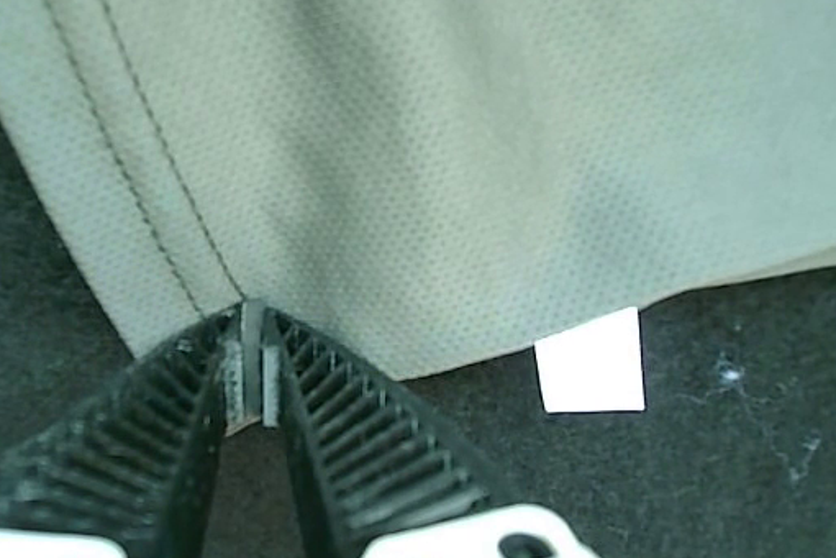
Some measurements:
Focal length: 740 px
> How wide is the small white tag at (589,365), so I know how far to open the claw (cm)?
2.1
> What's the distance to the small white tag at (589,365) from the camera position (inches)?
6.1
